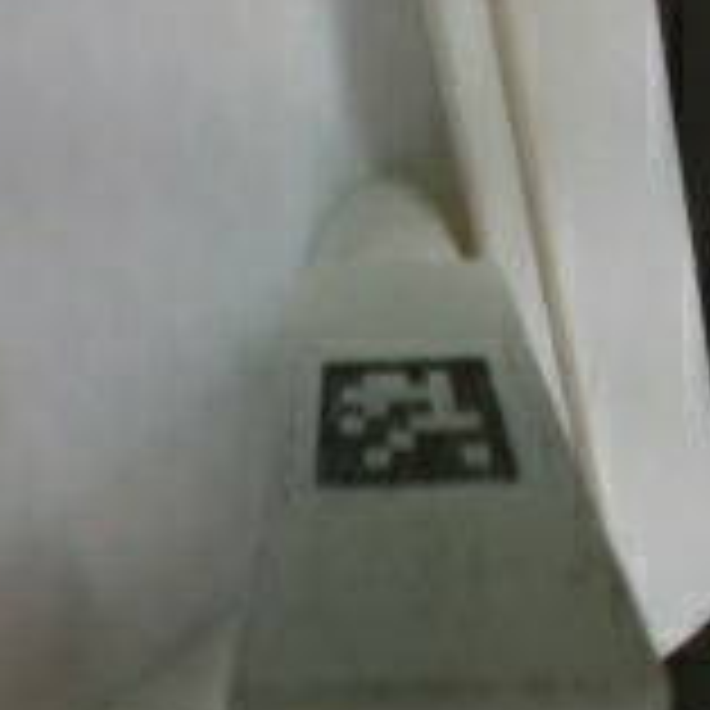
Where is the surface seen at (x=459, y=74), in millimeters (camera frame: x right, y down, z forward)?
(16, -24, 109)

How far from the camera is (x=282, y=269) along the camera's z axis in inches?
5.52

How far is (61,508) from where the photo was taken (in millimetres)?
147

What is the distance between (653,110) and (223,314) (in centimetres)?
8.0

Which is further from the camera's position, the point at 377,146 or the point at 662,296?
the point at 377,146

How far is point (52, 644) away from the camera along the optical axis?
0.15 metres

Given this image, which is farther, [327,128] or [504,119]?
[327,128]

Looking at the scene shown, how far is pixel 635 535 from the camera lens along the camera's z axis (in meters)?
0.12

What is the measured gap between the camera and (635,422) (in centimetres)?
12.1

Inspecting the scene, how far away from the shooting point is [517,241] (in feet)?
0.37

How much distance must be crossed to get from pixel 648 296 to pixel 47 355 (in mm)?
111

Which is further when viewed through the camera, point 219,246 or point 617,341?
point 219,246

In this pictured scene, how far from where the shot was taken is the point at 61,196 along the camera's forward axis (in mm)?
135

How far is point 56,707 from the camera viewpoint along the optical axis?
154 millimetres

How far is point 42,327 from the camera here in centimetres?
14.0

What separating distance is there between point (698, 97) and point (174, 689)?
4.89 inches

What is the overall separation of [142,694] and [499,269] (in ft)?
0.30

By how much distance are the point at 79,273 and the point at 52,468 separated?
0.02 metres

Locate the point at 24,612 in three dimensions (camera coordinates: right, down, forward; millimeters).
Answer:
(-69, 30, 150)

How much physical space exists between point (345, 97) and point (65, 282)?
0.06 metres

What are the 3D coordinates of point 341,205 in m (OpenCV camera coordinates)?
(-0.003, -0.016, 0.138)
